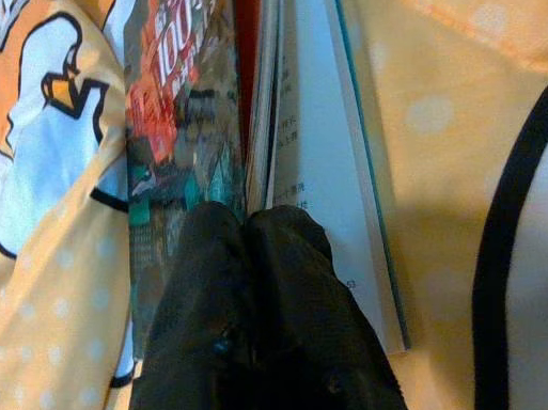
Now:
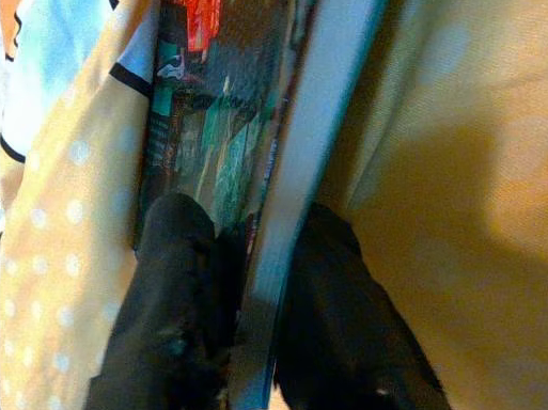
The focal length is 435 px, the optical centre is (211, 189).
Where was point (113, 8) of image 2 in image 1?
[98, 141]
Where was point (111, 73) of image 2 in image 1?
[91, 195]
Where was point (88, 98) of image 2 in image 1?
[73, 213]
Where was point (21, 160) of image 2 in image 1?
[12, 258]
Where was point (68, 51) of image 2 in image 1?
[57, 169]
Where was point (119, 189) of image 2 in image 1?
[96, 290]
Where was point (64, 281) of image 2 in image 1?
[47, 368]
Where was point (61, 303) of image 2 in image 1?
[43, 388]
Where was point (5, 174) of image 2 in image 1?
out of view
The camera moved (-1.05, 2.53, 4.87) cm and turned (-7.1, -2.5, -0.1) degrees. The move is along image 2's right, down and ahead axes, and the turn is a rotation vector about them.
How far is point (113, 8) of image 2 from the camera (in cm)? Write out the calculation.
Match in image 1: (98, 141)
Lens distortion: small
Corrected for the turn = (98, 141) rotated by (7.1, 2.5, 0.1) degrees = (116, 86)
Shift in y = 86 - 8 = 78 px
Pixels from centre = 86 - 189 = -103 px
Depth = (focal length * move down - pixels from centre * move ahead) / shift = (435 * 2.53 - (-103) * 4.87) / 78 = (1100.55 - (-501.61)) / 78 = 1602.16 / 78 = 20.5 cm
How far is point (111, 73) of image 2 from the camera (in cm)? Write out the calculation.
Match in image 1: (91, 195)
Lens distortion: small
Corrected for the turn = (91, 195) rotated by (7.1, 2.5, 0.1) degrees = (111, 141)
Shift in y = 141 - 73 = 68 px
Pixels from centre = 141 - 189 = -48 px
Depth = (focal length * move down - pixels from centre * move ahead) / shift = (435 * 2.53 - (-48) * 4.87) / 68 = (1100.55 - (-233.76)) / 68 = 1334.31 / 68 = 19.6 cm
